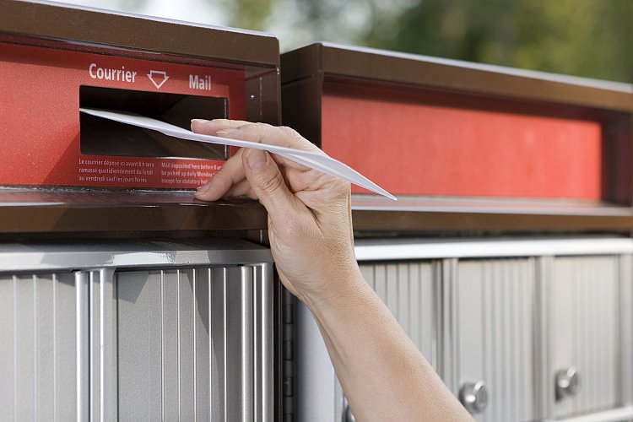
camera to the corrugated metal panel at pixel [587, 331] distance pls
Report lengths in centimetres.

119.2 centimetres

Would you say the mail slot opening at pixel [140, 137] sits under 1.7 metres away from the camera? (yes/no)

Yes

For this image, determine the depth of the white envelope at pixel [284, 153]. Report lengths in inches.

30.8 inches

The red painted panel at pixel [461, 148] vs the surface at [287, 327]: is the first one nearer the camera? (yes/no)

No

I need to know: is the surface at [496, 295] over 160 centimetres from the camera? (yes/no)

No

